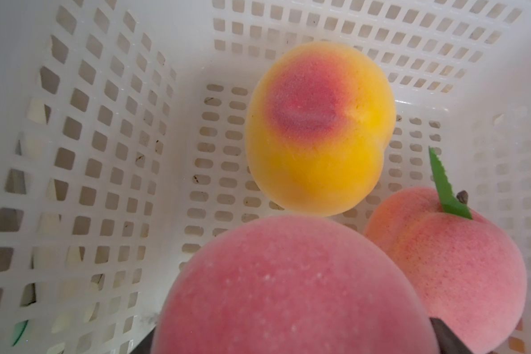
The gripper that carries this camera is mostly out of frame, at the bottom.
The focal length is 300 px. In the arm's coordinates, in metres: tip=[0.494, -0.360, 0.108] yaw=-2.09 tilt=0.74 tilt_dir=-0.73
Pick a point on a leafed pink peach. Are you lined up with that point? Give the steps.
Leafed pink peach: pixel (453, 268)
Spot straight below the gripper: (295, 338)
Gap right in the picture ≈ 0.067 m
Gap up in the picture ≈ 0.018 m
Picture right, in the arm's axes = (cos(yaw), sin(yaw)) = (cos(-2.09), sin(-2.09)) = (-0.496, -0.868)
Picture up, in the arm's axes = (-sin(yaw), cos(yaw)) = (0.868, -0.496)
Move = gap right × picture right + gap up × picture up = 0.067 × (-0.496, -0.868) + 0.018 × (0.868, -0.496) = (-0.018, -0.067) m
Target = tip + move = (0.494, -0.360) + (-0.018, -0.067) = (0.476, -0.427) m
Distance to move = √((-0.018)² + (-0.067)²) = 0.069 m
Lined up (within 0.02 m)? 0.069 ≥ 0.02, so no
